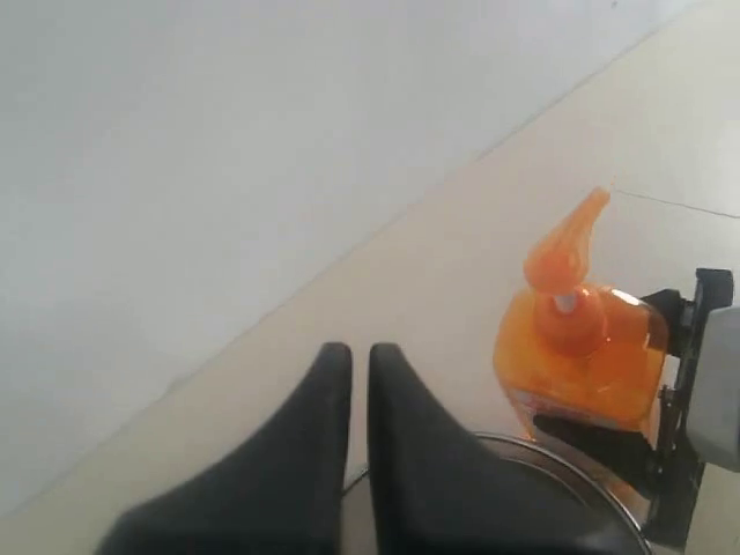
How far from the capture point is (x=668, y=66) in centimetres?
112.5

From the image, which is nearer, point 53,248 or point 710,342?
point 710,342

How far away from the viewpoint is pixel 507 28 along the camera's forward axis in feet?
2.81

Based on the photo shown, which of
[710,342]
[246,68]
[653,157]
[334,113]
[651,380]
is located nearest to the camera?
[710,342]

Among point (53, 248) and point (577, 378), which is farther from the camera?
point (53, 248)

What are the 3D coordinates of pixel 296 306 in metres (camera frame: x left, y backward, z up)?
(0.091, -0.736, -0.071)

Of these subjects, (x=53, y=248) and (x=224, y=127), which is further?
(x=224, y=127)

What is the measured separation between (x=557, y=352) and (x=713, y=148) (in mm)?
667

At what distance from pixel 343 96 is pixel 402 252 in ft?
0.75

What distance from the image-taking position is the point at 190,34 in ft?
1.71

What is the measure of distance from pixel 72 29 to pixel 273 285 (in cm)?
35.7

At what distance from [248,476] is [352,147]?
67.4 cm

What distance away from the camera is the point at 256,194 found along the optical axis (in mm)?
643

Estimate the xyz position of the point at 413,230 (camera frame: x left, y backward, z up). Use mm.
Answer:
(-67, -828, 31)

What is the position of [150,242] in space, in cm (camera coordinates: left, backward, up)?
(21.7, -57.3, 1.0)

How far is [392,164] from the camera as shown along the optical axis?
0.79m

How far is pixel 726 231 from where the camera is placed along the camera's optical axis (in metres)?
0.69

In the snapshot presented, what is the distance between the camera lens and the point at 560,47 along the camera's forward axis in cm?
98.6

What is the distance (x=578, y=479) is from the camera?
1.293 feet

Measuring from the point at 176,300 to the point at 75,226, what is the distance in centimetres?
13.9

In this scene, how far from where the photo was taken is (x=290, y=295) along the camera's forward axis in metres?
0.74

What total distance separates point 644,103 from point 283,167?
710mm

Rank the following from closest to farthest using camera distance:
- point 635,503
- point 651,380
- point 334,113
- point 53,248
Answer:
point 651,380 → point 635,503 → point 53,248 → point 334,113
